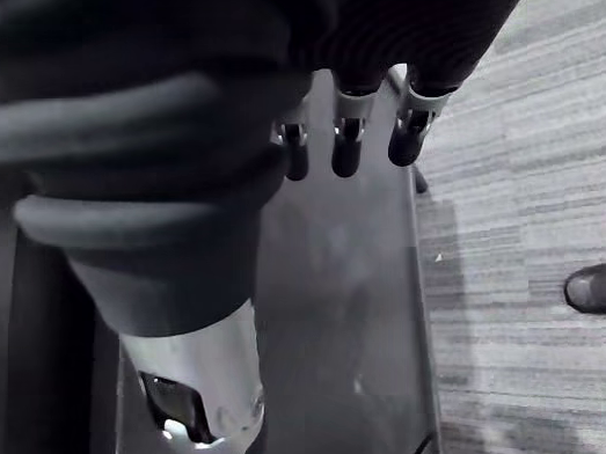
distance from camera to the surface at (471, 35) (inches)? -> Approx. 2.8 inches.
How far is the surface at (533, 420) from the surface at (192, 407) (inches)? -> Approx. 24.6 inches.
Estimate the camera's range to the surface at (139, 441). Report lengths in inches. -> Approx. 3.9 inches.
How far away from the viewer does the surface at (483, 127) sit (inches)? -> Approx. 25.2 inches.
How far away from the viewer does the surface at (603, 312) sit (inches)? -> Approx. 19.4 inches.
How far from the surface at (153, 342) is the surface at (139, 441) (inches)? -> Approx. 2.4 inches.
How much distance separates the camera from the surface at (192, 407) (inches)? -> Approx. 2.6 inches.
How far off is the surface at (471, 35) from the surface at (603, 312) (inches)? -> Approx. 23.4 inches.
